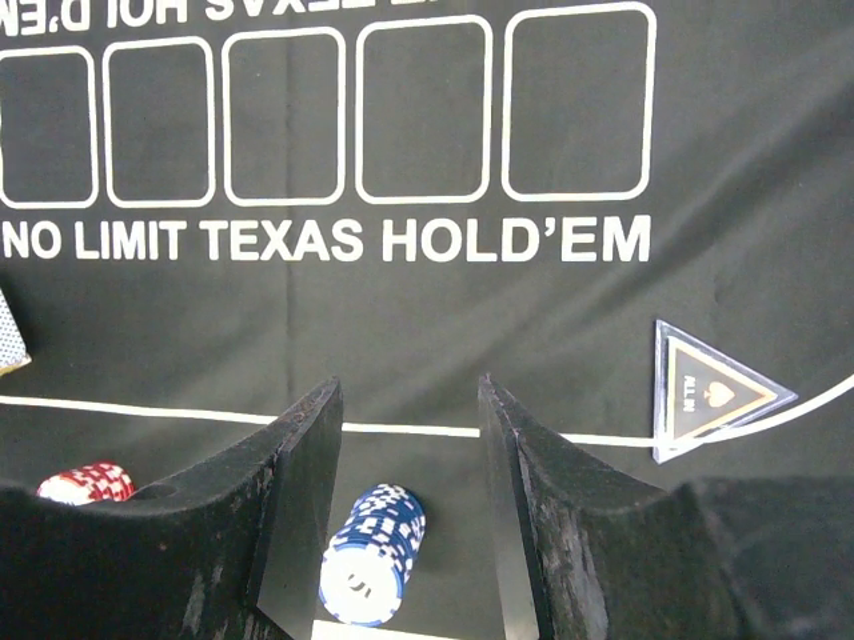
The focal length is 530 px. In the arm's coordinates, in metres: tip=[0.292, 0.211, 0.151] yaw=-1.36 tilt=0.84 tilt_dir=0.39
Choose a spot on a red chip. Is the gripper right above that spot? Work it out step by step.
Red chip: pixel (94, 483)
Spot straight below the gripper: (470, 347)
Error right in the picture ≈ -0.224 m
Error up in the picture ≈ -0.081 m
Picture right, in the arm's axes = (cos(yaw), sin(yaw)) = (cos(-1.36), sin(-1.36)) = (0.209, -0.978)
Picture up, in the arm's axes = (-sin(yaw), cos(yaw)) = (0.978, 0.209)
Move = error right · picture right + error up · picture up = -0.224 · (0.209, -0.978) + (-0.081) · (0.978, 0.209) = (-0.126, 0.202) m
Goal = tip + move = (0.292, 0.211) + (-0.126, 0.202) = (0.166, 0.413) m
Distance to move = √((-0.126)² + 0.202²) = 0.238 m
Lined up (within 0.02 m)? 0.238 ≥ 0.02, so no
